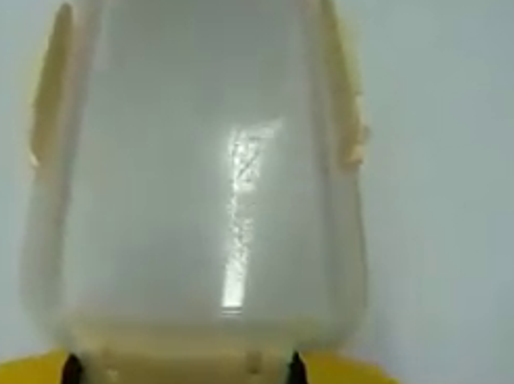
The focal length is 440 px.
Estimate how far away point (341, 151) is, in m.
0.144
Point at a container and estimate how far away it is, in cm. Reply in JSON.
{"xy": [195, 238], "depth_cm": 13.3}
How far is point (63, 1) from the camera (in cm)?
20.0
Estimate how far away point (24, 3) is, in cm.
20.4
